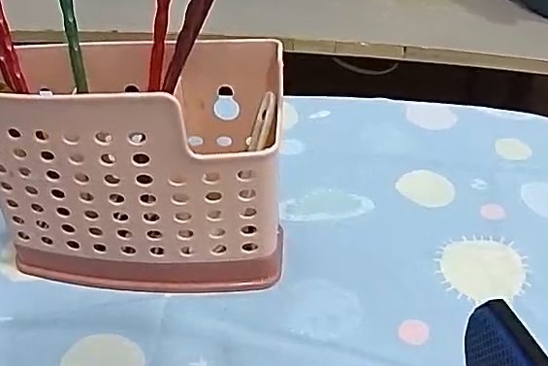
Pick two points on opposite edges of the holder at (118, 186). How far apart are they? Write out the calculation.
Real span ≈ 16.1 cm
Opposite edges: (121, 42), (121, 288)
Span in pixels = 288 − 42 = 246 px
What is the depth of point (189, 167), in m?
0.33
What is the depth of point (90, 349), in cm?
34.9
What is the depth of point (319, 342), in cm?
34.5
